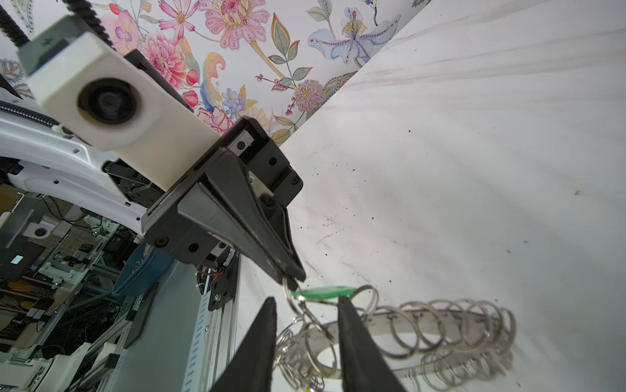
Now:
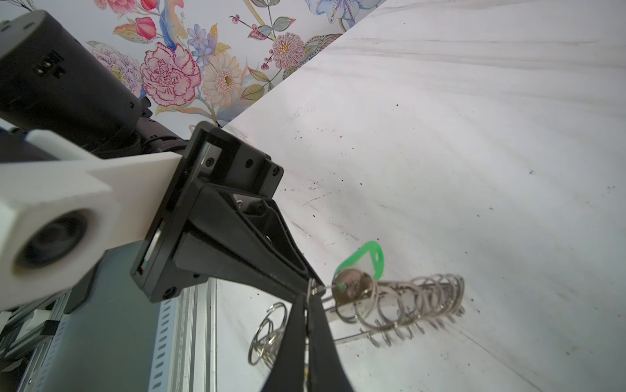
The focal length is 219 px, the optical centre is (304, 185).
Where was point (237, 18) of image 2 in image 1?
[261, 76]
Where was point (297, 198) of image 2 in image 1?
[312, 236]
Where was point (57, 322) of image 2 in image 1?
[118, 356]
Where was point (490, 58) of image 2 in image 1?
[510, 66]
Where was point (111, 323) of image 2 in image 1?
[153, 361]
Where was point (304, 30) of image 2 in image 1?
[322, 75]
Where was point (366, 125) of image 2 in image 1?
[378, 156]
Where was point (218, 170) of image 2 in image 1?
moved
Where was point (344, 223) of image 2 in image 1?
[355, 262]
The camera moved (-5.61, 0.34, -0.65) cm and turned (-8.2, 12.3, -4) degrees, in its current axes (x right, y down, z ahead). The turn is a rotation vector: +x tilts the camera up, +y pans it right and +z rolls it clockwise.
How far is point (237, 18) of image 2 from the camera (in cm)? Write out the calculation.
In image 1: (261, 76)
Lens distortion: small, but non-square pixels can throw off triangulation
Estimated depth ≈ 52.1 cm
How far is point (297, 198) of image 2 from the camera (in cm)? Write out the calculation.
In image 1: (312, 236)
Lens distortion: small
Corrected for the turn = (312, 236) rotated by (8.2, -12.3, 4) degrees = (262, 203)
Parallax in x = 262 − 297 = -35 px
Pixels from centre = 262 − 304 = -42 px
Depth = (focal length × move right − pixels from centre × move ahead) / parallax = (219 × (-5.61) − (-42) × (-0.65)) / (-35) = (-1228.59 − 27.3) / (-35) = -1255.89 / (-35) = 35.9 cm
